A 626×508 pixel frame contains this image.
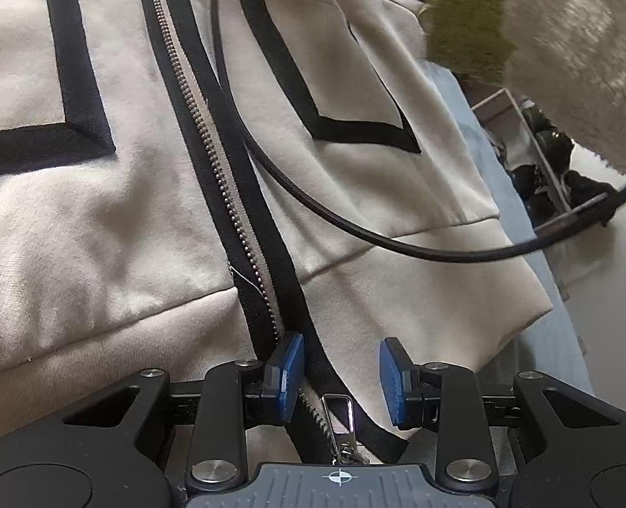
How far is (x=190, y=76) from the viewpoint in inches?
6.35

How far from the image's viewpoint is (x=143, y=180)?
12.8 cm

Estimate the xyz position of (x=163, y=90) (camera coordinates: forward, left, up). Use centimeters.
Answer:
(15.2, 5.8, 6.3)

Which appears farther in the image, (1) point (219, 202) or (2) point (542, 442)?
(1) point (219, 202)

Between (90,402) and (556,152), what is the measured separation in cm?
131.9

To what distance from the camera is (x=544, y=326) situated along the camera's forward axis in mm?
392

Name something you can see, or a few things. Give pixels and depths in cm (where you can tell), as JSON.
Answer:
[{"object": "cream zip jacket", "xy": [53, 224], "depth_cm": 9.5}, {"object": "black cable", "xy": [340, 224]}]

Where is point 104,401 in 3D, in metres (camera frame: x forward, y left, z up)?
(0.082, 0.046, -0.032)

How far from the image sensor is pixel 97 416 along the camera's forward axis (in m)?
0.079

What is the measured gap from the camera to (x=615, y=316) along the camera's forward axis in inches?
47.51

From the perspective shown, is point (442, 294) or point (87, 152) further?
point (442, 294)

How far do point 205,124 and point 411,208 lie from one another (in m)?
0.125

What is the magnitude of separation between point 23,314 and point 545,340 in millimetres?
421

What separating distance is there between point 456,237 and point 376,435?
0.469 ft

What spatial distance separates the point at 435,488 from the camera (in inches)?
2.27

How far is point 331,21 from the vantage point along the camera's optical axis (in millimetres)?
248

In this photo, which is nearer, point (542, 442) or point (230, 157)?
point (542, 442)

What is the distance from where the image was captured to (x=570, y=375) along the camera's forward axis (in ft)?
1.311
